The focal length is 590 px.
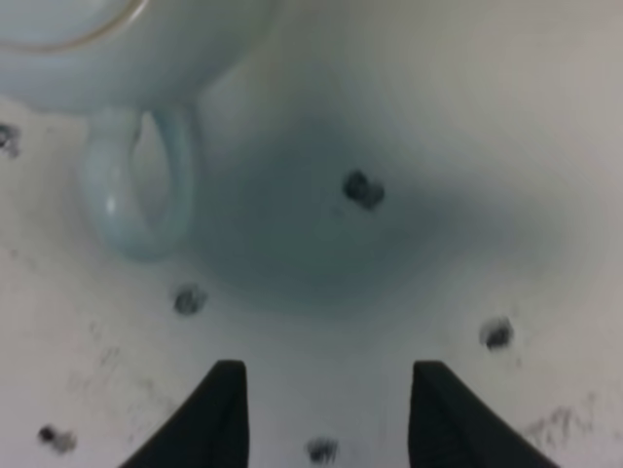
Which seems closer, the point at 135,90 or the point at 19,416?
the point at 135,90

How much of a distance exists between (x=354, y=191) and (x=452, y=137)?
32 millimetres

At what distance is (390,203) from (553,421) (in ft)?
0.296

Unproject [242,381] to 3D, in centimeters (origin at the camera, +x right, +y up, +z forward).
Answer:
(-1.4, -2.7, 11.3)

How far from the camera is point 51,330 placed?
19.7 centimetres

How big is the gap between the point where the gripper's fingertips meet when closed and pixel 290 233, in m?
0.069

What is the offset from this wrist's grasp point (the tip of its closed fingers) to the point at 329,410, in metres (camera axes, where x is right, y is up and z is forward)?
(0.001, -0.028, 0.075)

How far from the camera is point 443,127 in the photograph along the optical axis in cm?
17.2

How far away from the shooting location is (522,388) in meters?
0.192

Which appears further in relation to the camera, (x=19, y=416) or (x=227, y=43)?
(x=19, y=416)

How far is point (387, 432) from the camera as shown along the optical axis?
0.652ft

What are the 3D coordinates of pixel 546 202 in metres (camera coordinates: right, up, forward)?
(0.068, 0.011, 0.176)

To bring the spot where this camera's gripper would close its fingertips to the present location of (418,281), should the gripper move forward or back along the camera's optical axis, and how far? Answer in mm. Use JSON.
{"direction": "forward", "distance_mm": 61}

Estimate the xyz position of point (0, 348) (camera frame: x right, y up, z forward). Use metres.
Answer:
(-0.106, -0.037, 0.200)

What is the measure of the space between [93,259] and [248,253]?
50mm

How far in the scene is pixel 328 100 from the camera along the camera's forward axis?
17.2cm

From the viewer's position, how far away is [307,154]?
177 mm

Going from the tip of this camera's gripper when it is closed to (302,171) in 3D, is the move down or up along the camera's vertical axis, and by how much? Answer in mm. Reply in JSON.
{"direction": "up", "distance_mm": 50}

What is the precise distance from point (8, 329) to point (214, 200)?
0.084 m

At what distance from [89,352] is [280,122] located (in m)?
0.100

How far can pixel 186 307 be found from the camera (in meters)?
0.192

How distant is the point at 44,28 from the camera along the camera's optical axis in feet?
0.543

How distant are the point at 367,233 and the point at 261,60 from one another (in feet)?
0.196

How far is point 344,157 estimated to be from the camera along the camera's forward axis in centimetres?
17.6
